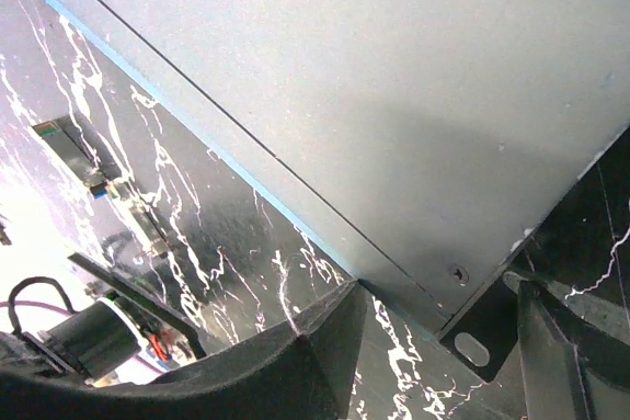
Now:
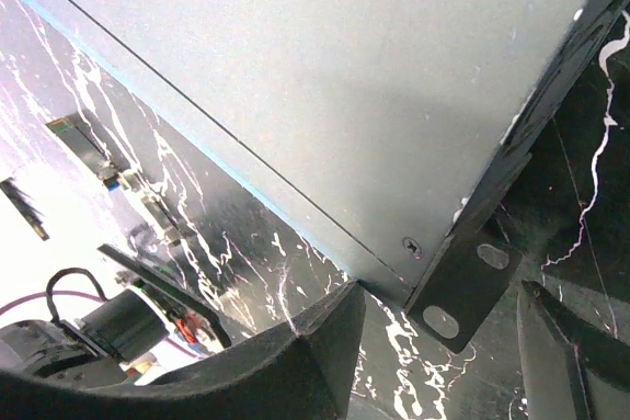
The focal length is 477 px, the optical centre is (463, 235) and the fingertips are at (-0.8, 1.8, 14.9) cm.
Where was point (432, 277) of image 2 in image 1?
[474, 306]
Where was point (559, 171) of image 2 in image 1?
[595, 204]
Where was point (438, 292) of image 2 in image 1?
[474, 320]
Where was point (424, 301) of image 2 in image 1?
[458, 328]
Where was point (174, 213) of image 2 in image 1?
[164, 224]
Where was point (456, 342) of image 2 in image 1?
[487, 371]
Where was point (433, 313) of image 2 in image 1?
[464, 340]
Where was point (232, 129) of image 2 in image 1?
[269, 144]
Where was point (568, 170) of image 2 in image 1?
[604, 203]
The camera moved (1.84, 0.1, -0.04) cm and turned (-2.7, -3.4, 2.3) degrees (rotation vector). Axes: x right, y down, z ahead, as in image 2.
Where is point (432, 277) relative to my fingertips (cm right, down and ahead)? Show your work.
Match in image 1: (474, 306)
Lens distortion: small
With the camera's turn undone = (474, 306) rotated by (2.7, 3.4, -2.3) degrees = (505, 282)
Disparity in x = 505 - 432 = 73 px
Pixels from centre = 505 - 463 = 42 px
Depth = (focal length × move right - pixels from centre × move ahead) / disparity = (477 × 1.84 - 42 × (-0.04)) / 73 = (877.68 - (-1.68)) / 73 = 879.36 / 73 = 12.0 cm
Right of the camera = (x - centre x) × depth / focal length = (432 - 463) × 12.0 / 477 = -0.8 cm
Down from the camera = (y - centre y) × depth / focal length = (277 - 235) × 12.0 / 477 = 1.1 cm
From the fingertips = (right, down, depth) - fingertips = (-0.8, 1.1, 12.0) - (-0.8, 1.8, 14.9) = (0.0, -0.7, -2.9) cm
Between the fingers? no
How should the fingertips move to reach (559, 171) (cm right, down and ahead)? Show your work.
Match in image 1: (595, 204)
Lens distortion: small
With the camera's turn undone = (595, 204) rotated by (2.7, 3.4, -2.3) degrees = (625, 175)
Disparity in x = 625 - 559 = 66 px
Pixels from centre = 625 - 463 = 162 px
Depth = (focal length × move right - pixels from centre × move ahead) / disparity = (477 × 1.84 - 162 × (-0.04)) / 66 = (877.68 - (-6.48)) / 66 = 884.16 / 66 = 13.4 cm
Right of the camera = (x - centre x) × depth / focal length = (559 - 463) × 13.4 / 477 = 2.7 cm
Down from the camera = (y - centre y) × depth / focal length = (171 - 235) × 13.4 / 477 = -1.8 cm
From the fingertips = (right, down, depth) - fingertips = (2.7, -1.8, 13.4) - (-0.8, 1.8, 14.9) = (3.5, -3.6, -1.5) cm
Between the fingers? no
